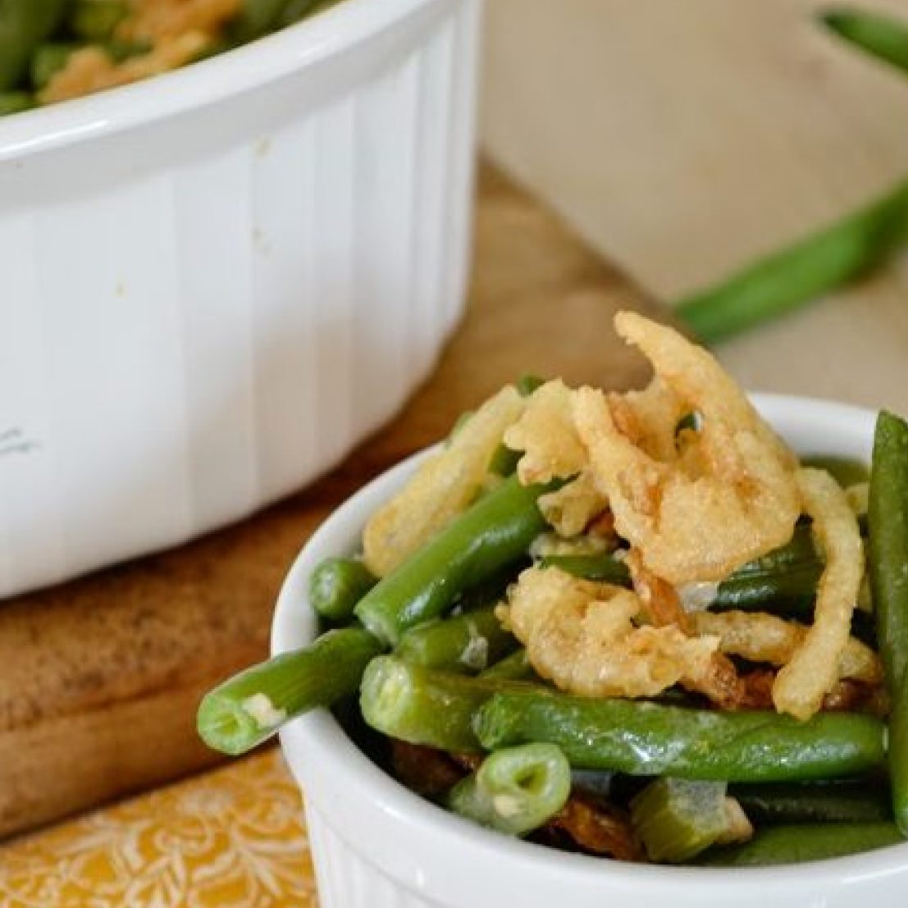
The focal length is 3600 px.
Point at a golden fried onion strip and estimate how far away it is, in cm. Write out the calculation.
Position in the image: (828, 598)
Opposite edges: (807, 717), (835, 481)
Span in pixels = sqrt((835 - 807)^2 + (717 - 481)^2) = 238 px
Real span: about 2.5 cm
Distance from the camera = focal length * real span / span in pixels = 3600 * 2.5 / 238 = 37.8 cm
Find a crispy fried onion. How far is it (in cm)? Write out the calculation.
Position in the image: (695, 467)
Opposite edges: (617, 317), (742, 563)
Span in pixels = sqrt((742 - 617)^2 + (563 - 317)^2) = 276 px
Real span: about 3.0 cm
Distance from the camera = focal length * real span / span in pixels = 3600 * 3.0 / 276 = 39.1 cm
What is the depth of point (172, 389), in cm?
45.3
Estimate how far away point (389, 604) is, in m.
0.39
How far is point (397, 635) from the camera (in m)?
0.39
